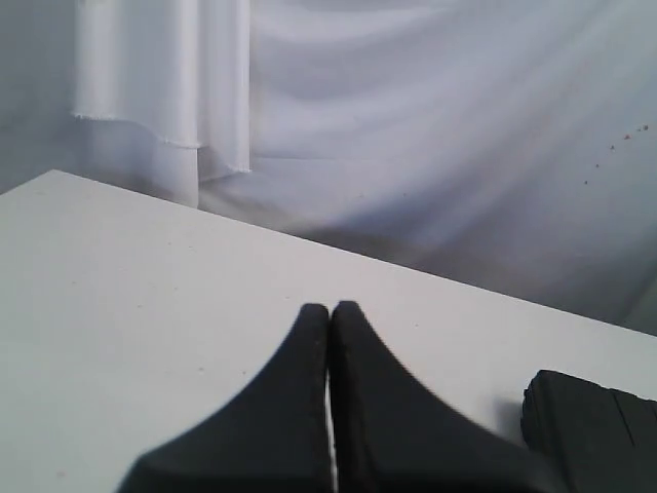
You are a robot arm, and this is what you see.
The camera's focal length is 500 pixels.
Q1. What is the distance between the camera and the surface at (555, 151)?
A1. 81.3 cm

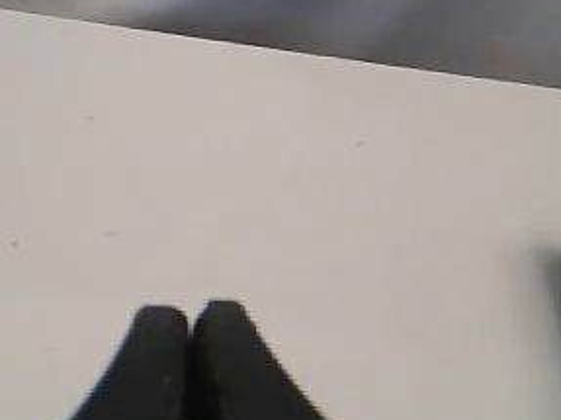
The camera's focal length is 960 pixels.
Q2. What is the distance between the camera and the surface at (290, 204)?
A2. 52.1 cm

